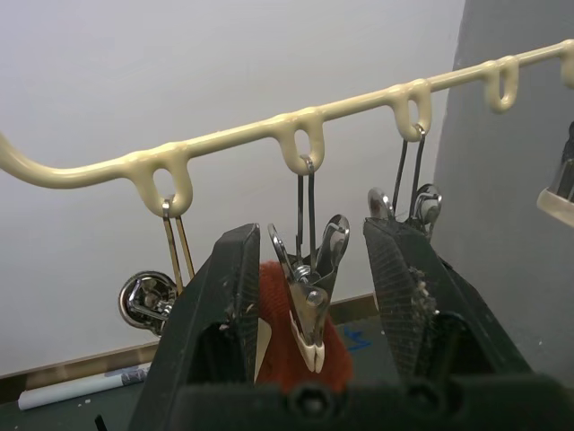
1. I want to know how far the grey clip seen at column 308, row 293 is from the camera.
Around 130 mm.
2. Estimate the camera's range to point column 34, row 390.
Around 885 mm.
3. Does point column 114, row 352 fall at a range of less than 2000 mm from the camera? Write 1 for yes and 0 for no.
1
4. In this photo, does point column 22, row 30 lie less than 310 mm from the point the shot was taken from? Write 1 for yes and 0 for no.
0
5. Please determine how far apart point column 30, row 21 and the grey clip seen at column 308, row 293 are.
Around 734 mm.
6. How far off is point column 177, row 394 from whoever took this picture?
Around 60 mm.
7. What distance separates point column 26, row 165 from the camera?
Around 83 mm.
